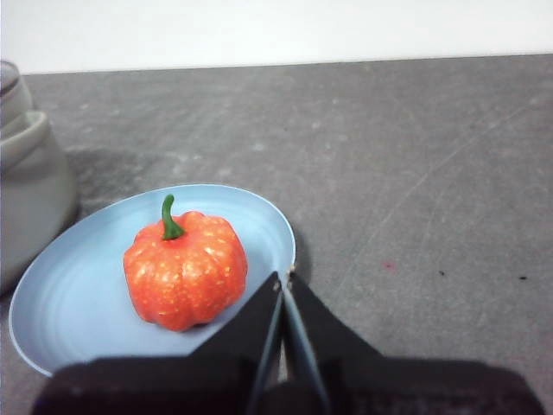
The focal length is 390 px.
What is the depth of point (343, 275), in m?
0.290
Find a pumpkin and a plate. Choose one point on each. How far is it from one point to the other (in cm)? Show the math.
Pumpkin: pixel (186, 269), depth: about 23.3 cm
Plate: pixel (79, 295), depth: about 29.6 cm
Gap in the image plane: about 10.1 cm
Depth gap = 29.6 - 23.3 = 6.3 cm
Distance = sqrt(gap in the image plane^2 + depth gap^2) = sqrt(10.1^2 + 6.3^2) = 11.9 cm
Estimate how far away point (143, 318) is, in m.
0.256
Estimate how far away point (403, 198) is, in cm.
35.9
